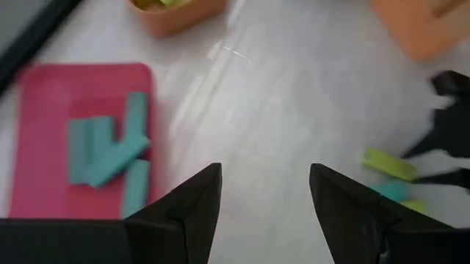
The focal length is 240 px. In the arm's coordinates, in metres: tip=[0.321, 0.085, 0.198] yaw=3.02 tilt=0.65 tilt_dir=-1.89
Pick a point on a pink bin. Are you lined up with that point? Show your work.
Pink bin: pixel (44, 139)
Where the gripper would land if it went straight down: (222, 193)
Offset right in the picture ≈ -0.197 m
Offset up in the picture ≈ 0.054 m
Picture right, in the arm's axes = (cos(yaw), sin(yaw)) = (cos(3.02), sin(3.02)) = (-0.993, 0.121)
Picture up, in the arm's axes = (-sin(yaw), cos(yaw)) = (-0.121, -0.993)
Move = offset right × picture right + offset up × picture up = -0.197 × (-0.993, 0.121) + 0.054 × (-0.121, -0.993) = (0.189, -0.077) m
Target = tip + move = (0.321, 0.085) + (0.189, -0.077) = (0.510, 0.008) m
Length of the move = √(0.189² + (-0.077)²) = 0.204 m
Lined up (within 0.02 m)? 0.204 ≥ 0.02, so no
